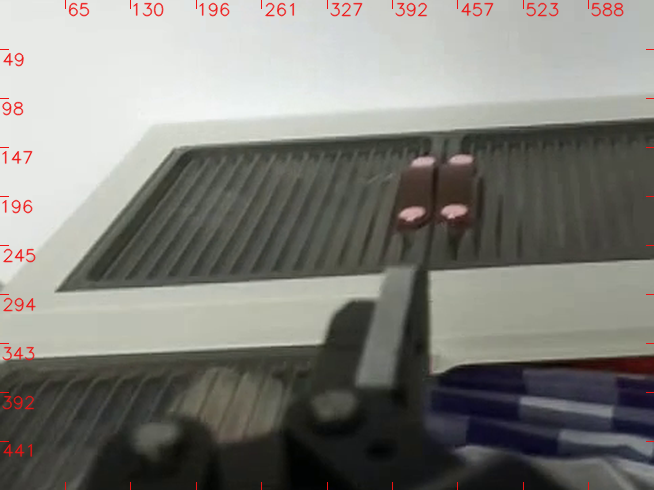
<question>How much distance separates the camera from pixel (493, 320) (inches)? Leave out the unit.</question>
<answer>18.4</answer>
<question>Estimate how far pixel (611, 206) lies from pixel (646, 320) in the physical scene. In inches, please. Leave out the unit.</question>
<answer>5.3</answer>
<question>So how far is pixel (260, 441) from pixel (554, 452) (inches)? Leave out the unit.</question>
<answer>14.1</answer>
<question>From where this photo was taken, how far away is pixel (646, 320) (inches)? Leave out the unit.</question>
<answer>17.3</answer>
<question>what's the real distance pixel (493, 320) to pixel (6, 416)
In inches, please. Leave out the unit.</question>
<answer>8.9</answer>
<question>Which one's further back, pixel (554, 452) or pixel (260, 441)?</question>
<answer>pixel (554, 452)</answer>
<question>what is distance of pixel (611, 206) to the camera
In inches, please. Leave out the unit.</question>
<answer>22.0</answer>
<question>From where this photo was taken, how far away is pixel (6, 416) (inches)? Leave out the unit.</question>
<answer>19.4</answer>
